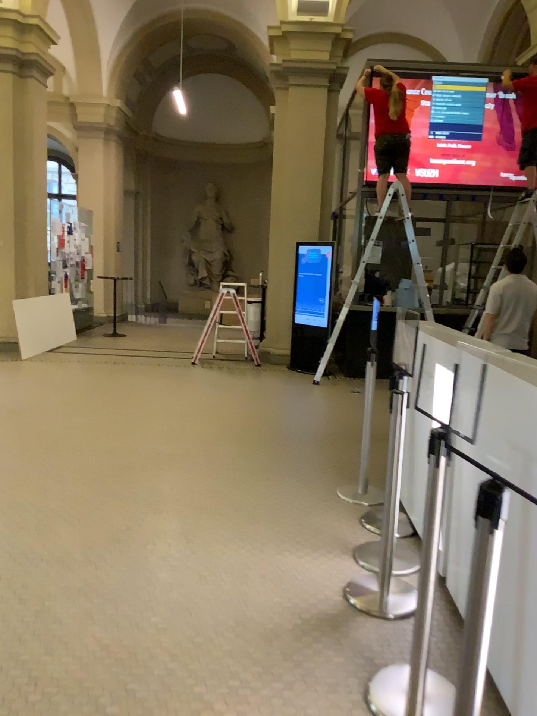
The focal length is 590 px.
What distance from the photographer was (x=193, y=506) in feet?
11.8

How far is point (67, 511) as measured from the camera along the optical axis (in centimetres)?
345

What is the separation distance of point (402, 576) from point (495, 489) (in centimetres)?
166

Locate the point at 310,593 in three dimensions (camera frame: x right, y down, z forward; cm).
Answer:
(19, 109, 273)

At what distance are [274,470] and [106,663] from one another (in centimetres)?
222

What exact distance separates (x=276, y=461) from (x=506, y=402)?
8.80 feet

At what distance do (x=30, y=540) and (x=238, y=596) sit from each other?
1.19 m

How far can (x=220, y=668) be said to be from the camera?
7.21 ft

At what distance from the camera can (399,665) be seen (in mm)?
2139

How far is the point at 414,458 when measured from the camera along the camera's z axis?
349 centimetres

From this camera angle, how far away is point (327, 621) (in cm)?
252

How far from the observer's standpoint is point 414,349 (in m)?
3.16

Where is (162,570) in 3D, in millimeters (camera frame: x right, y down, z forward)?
(-515, 1029, 2848)

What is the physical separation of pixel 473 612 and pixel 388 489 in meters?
2.07

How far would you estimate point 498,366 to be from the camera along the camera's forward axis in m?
1.87

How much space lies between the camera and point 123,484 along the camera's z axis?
12.8 ft

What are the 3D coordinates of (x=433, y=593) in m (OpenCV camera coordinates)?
(0.73, 1.05, 2.64)

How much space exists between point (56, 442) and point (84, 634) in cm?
253
